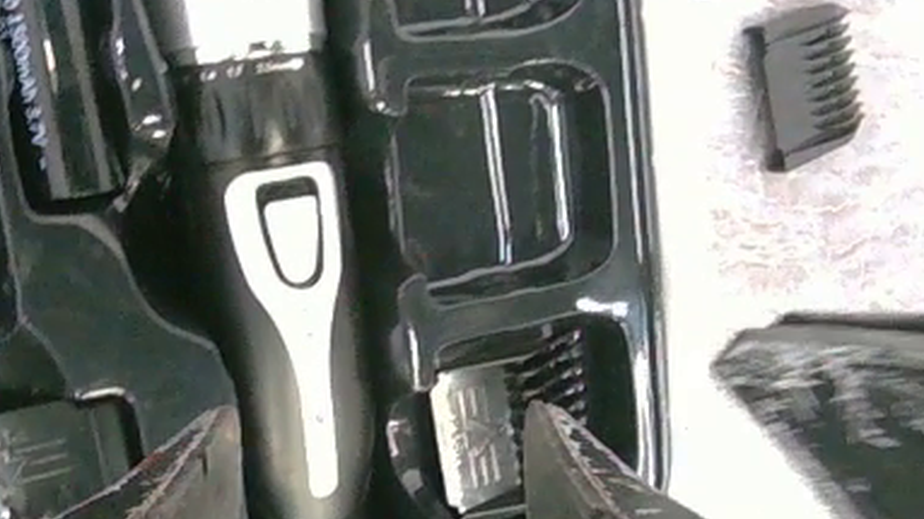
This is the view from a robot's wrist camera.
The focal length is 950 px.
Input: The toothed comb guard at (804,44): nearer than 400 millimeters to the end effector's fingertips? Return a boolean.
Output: True
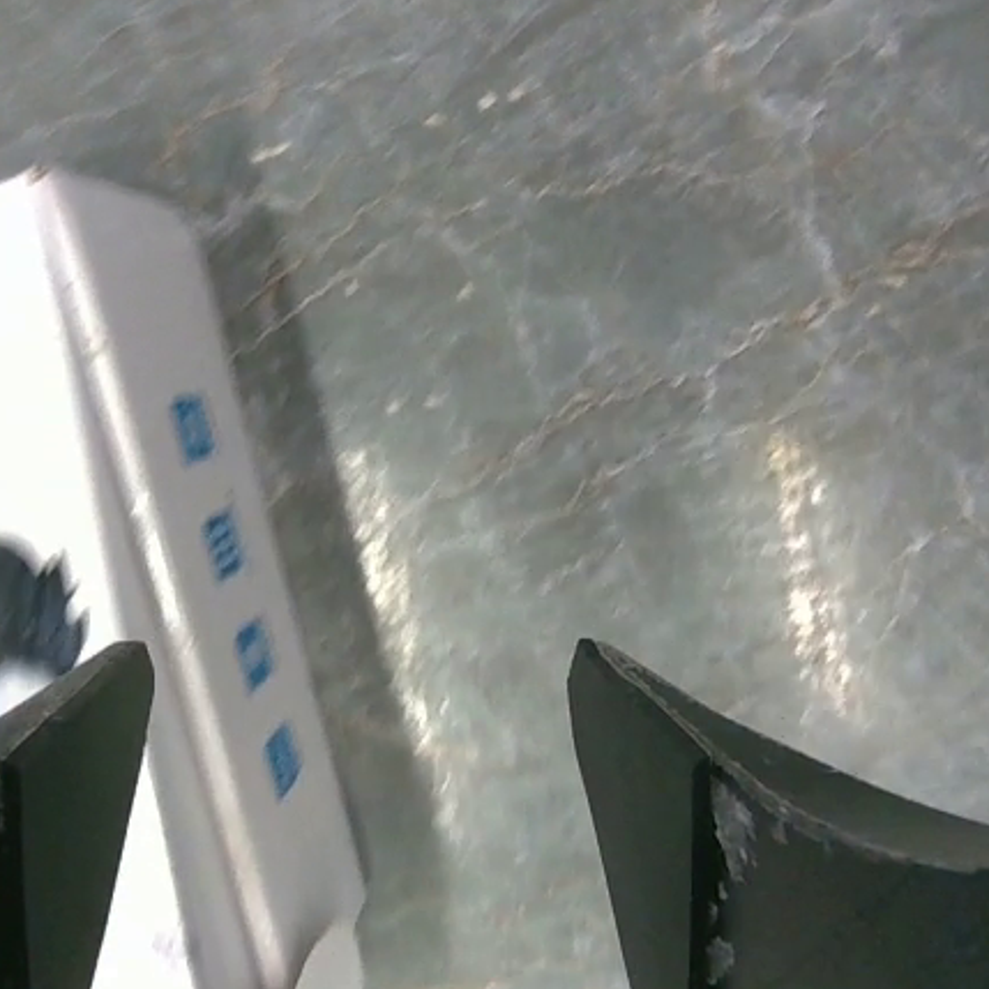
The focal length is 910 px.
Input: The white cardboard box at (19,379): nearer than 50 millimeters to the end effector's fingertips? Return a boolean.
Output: False
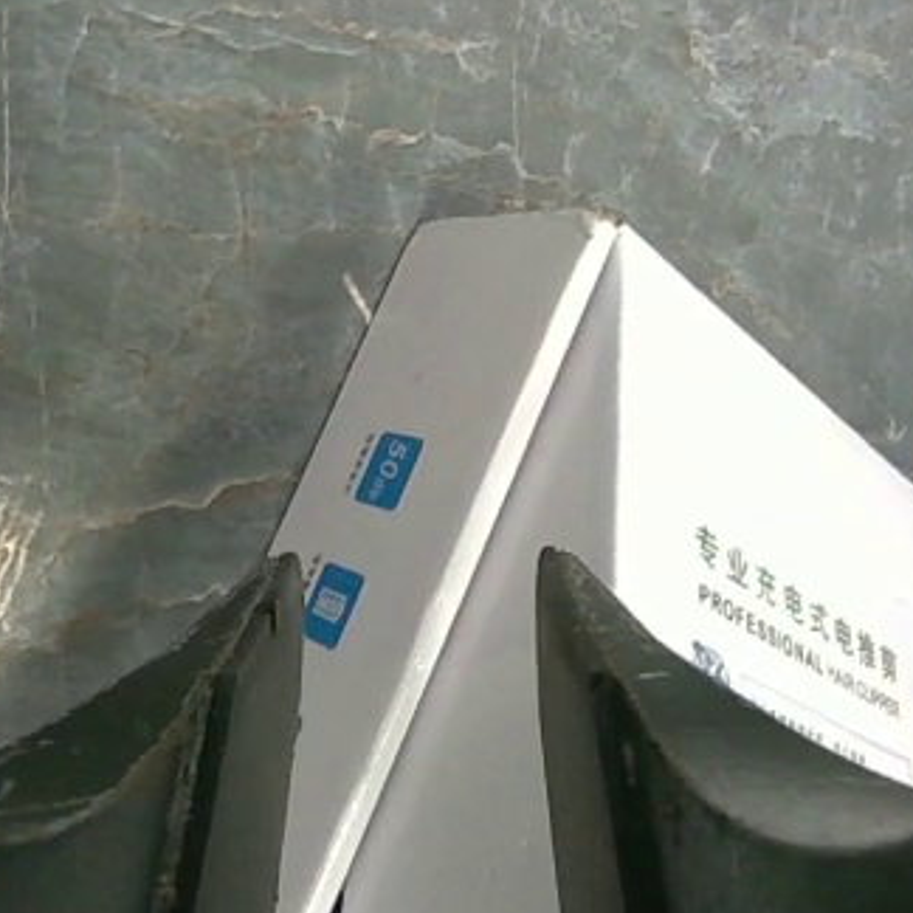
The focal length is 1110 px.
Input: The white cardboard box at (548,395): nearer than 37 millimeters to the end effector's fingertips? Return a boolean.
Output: False
